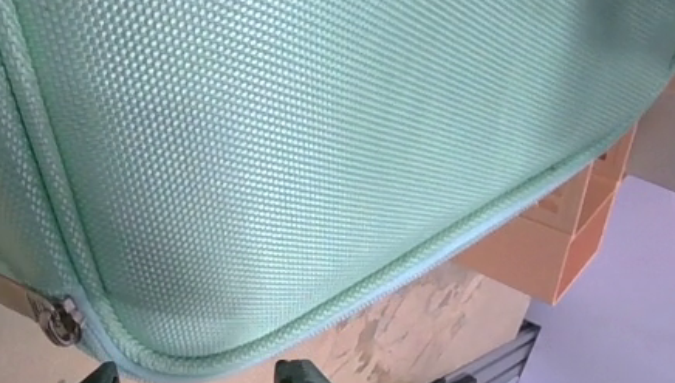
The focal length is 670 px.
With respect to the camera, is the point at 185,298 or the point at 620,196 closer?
the point at 185,298

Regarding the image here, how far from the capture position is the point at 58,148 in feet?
0.389

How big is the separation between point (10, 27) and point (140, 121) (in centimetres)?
2.7

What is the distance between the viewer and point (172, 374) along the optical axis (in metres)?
0.156

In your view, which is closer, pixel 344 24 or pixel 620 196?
pixel 344 24

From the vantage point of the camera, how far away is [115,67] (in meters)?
0.112

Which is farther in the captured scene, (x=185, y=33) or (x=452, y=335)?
(x=452, y=335)

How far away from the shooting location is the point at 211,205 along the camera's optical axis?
0.137 m

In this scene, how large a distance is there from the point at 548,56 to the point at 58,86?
0.141m

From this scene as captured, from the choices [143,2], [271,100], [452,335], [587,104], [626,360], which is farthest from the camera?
[626,360]

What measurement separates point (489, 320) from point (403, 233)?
1.858 feet

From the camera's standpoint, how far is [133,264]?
135 millimetres

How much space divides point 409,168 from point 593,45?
0.077 metres

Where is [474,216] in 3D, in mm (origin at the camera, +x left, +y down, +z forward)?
(-42, 8, 216)

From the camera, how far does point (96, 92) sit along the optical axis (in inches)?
4.44

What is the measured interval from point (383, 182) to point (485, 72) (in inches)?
1.56

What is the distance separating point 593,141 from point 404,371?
37.7cm

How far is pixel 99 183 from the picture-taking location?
12.3 cm

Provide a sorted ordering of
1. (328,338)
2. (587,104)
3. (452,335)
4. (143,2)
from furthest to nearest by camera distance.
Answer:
(452,335)
(328,338)
(587,104)
(143,2)

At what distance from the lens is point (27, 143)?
0.116 m

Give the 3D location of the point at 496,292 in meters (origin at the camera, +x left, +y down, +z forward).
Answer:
(-0.160, 0.105, 0.704)

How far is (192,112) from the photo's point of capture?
0.124 meters

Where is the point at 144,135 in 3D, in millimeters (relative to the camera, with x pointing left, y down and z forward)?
(36, -10, 121)
